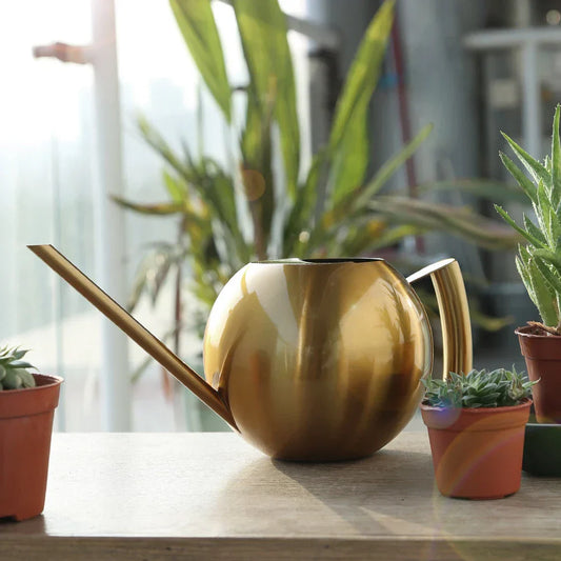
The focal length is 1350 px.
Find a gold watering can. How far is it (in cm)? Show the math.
Position in the image: (311, 349)
Edge pixels: (33, 248), (468, 359)
Size in pixels = √((468 − 33)² + (359 − 248)²) = 449 px
Physical size ≈ 29.1 cm
Depth = focal length × physical size / size in pixels = 1350 × 29.1 / 449 = 87.5 cm
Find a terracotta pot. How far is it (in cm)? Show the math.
Position in the image: (477, 449)
Edge pixels: (431, 444), (521, 454)
Size in pixels = √((521 − 431)² + (454 − 444)²) = 91 px
Physical size ≈ 5.5 cm
Depth = focal length × physical size / size in pixels = 1350 × 5.5 / 91 = 81.6 cm
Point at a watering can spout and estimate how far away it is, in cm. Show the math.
Position in the image: (135, 329)
Edge pixels: (29, 245), (236, 426)
Size in pixels = √((236 − 29)² + (426 − 245)²) = 275 px
Physical size ≈ 17.4 cm
Depth = focal length × physical size / size in pixels = 1350 × 17.4 / 275 = 85.4 cm
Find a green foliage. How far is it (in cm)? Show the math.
Position in the image: (478, 389)
Edge pixels: (425, 393), (535, 382)
Size in pixels = √((535 − 425)² + (393 − 382)²) = 111 px
Physical size ≈ 6.8 cm
Depth = focal length × physical size / size in pixels = 1350 × 6.8 / 111 = 82.7 cm
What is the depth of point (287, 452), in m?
0.893
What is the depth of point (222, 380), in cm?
88.1
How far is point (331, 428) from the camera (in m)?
0.871
